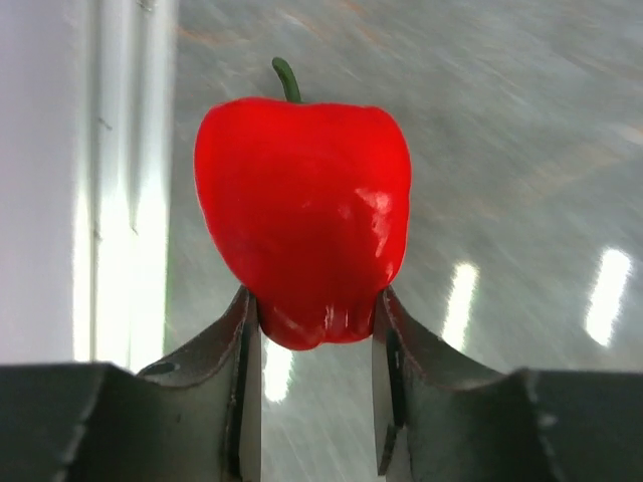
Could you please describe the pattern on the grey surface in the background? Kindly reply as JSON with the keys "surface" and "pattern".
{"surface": "grey background surface", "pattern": "mottled and streaky, with faint brownish patches"}
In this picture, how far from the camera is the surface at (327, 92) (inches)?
7.9 inches or so.
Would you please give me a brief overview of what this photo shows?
A shiny red pepper with a green stem is held between two dark gripper fingers. Behind it is a blurry, mottled grey surface with bright light reflections, and a pale, ridged edge runs along the left side.
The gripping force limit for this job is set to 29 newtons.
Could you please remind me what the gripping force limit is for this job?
The gripping force limit for this job is 29 newtons.
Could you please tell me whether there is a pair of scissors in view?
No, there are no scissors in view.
